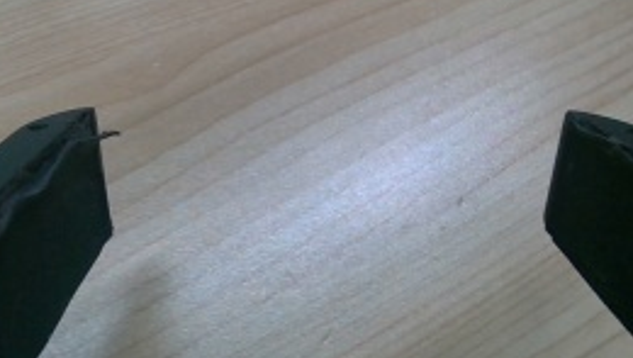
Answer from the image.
Operator: Tell me the distance from the viewpoint to point (x=174, y=239). [millimetres] A rough figure will do. Leave out the unit.
Robot: 128
Operator: Point (x=159, y=113) is how far from the camera? [millimetres] A rough figure will do. Leave out the unit.
Robot: 143
Operator: Distance from point (x=507, y=312) to point (x=174, y=239)? [millimetres] A rough figure will do. Leave out the unit.
Robot: 82
Operator: What's the camera depth reading for point (x=98, y=269)? [millimetres] A rough figure will do. Leave out the unit.
Robot: 123
Operator: Next, the distance between point (x=339, y=334) and point (x=74, y=281). [millimetres] A rough figure will do. Leave out the unit.
Robot: 61
